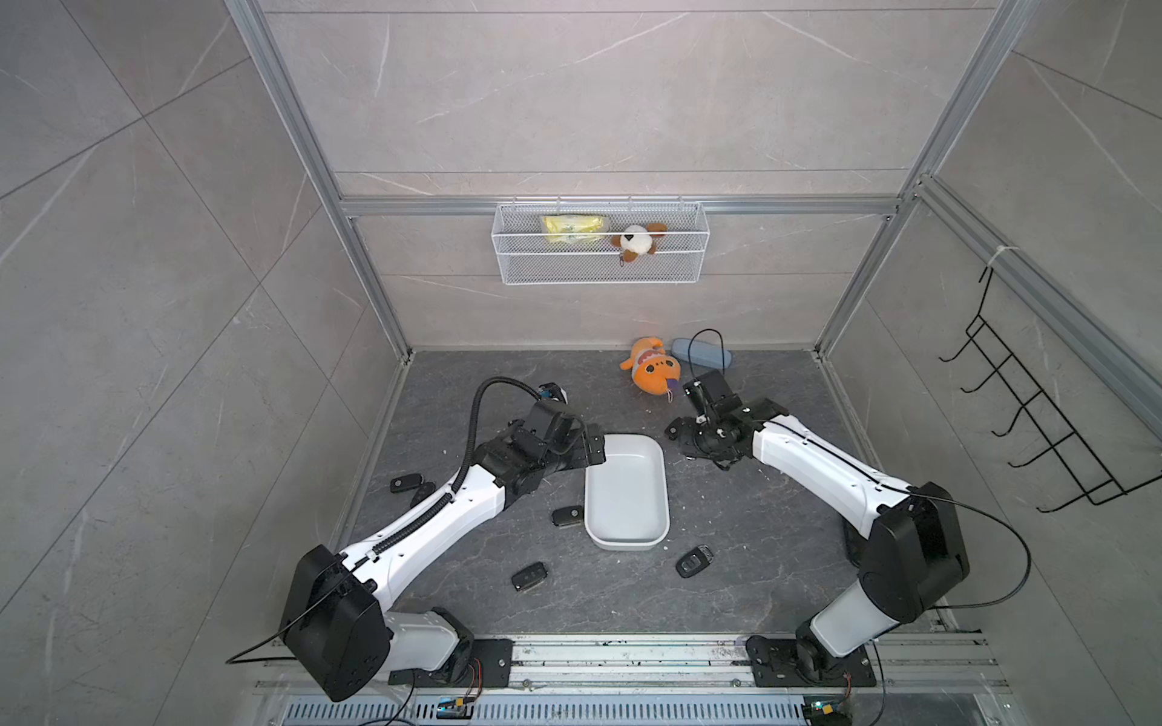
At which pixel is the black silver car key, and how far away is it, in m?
(689, 564), 0.845 m
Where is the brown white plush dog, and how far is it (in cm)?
(630, 248), 87.4 cm
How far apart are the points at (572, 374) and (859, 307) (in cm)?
75.9
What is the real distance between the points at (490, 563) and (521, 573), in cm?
7.2
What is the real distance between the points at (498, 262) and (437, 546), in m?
0.614
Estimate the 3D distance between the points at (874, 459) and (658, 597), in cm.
64.8
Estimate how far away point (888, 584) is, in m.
0.463
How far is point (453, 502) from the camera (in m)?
0.505
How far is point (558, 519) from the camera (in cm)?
91.7
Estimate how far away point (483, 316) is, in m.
1.174
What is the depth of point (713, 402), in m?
0.681
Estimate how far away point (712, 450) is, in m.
0.740
